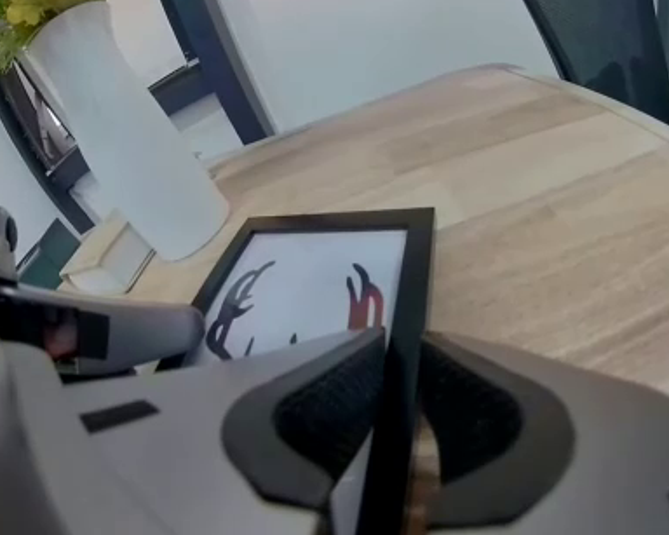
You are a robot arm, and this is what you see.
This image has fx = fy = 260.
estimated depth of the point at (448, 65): 0.555 metres
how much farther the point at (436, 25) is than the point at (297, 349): 0.379 metres
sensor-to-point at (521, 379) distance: 0.063 metres
